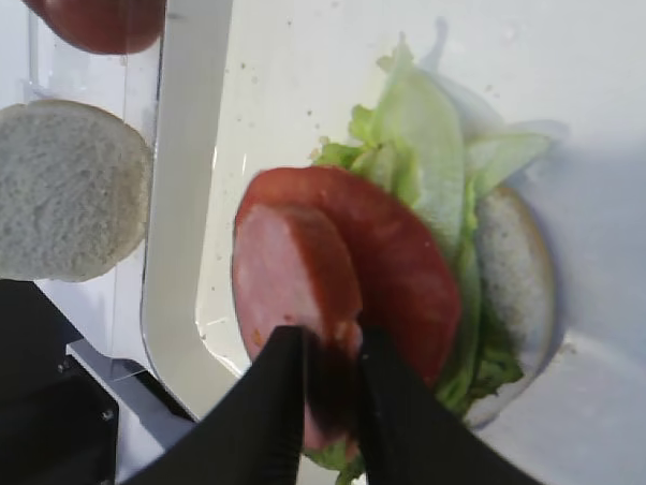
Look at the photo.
Between pixel x=295, y=259 and pixel x=568, y=459, the one more in the foreground is pixel x=295, y=259.
Between pixel x=431, y=267 and pixel x=41, y=425, the one more in the foreground is pixel x=431, y=267.
Between pixel x=134, y=439 and pixel x=622, y=15, the one more in the foreground is pixel x=622, y=15.
Looking through the camera, pixel x=73, y=411 is about 0.407 m away.
The real-world distance between pixel x=295, y=259 and pixel x=134, y=439 is approximately 0.349 m.
The distance from pixel x=41, y=425 to pixel x=73, y=411 is 0.023 m.
